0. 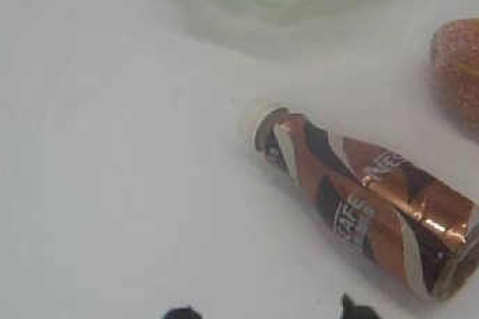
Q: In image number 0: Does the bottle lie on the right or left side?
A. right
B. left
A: A
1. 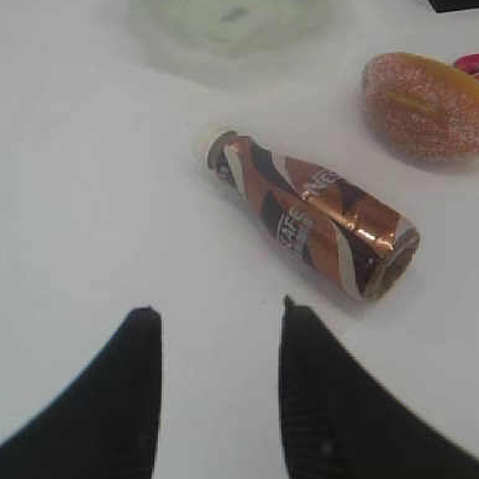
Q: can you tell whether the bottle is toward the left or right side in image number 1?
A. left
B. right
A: B
